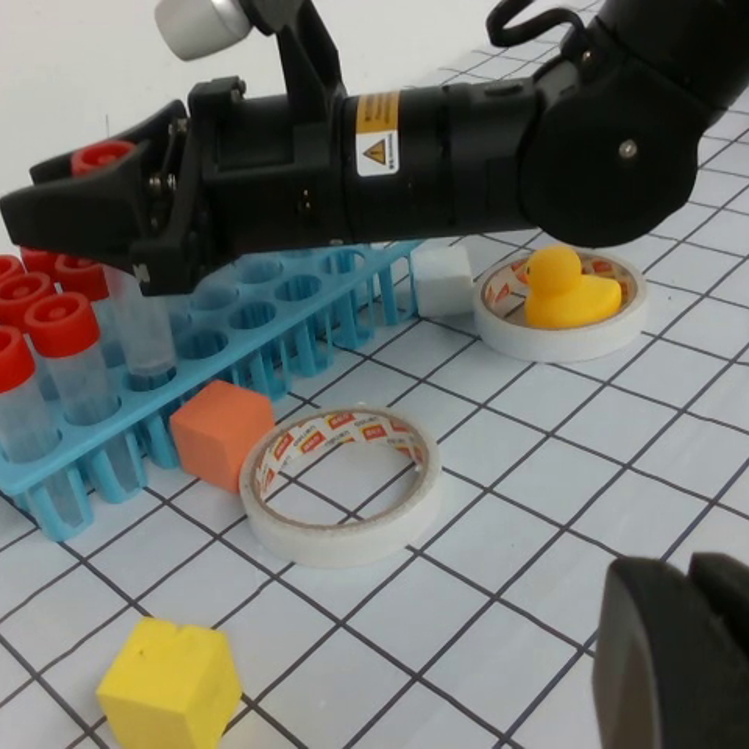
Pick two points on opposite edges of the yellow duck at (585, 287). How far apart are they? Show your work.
Actual span ~ 4.8 cm
Endpoints: (529, 287), (620, 287)
Apparent span = 620 - 529 = 91 px
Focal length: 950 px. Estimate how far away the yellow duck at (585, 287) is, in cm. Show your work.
Distance from the camera = focal length * actual span / apparent span = 950 * 4.8 / 91 = 50.1 cm
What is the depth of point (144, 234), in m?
0.359
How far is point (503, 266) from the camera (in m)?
0.559
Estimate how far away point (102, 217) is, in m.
0.359
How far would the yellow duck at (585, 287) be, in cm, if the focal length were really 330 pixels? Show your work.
Distance from the camera = focal length * actual span / apparent span = 330 * 4.8 / 91 = 17.4 cm
